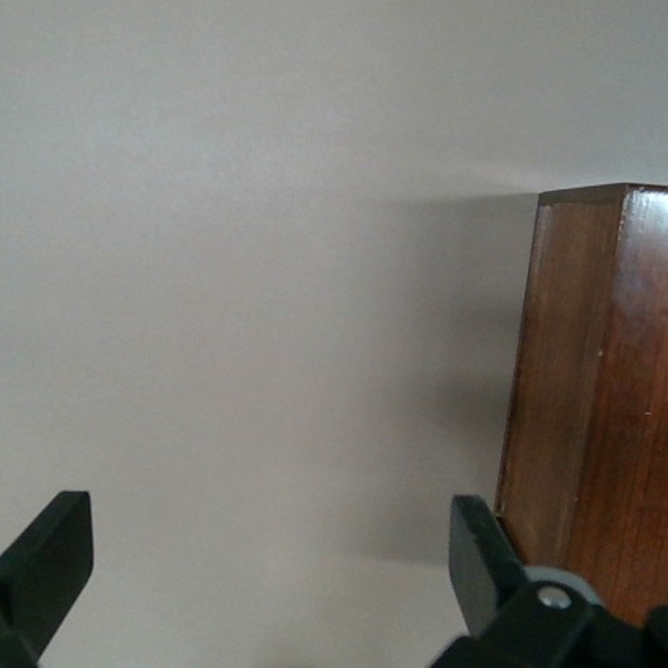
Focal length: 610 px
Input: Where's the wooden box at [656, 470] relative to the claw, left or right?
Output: From the hand's current position, the wooden box at [656, 470] is to the right.
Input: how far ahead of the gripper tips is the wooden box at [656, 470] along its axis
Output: The remaining forward travel before the fingers are even with the wooden box at [656, 470] is 243 mm.
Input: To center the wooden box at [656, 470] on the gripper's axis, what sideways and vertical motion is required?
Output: To line the gripper up with the wooden box at [656, 470] in its own frame, it should move 246 mm to the right and 78 mm down.
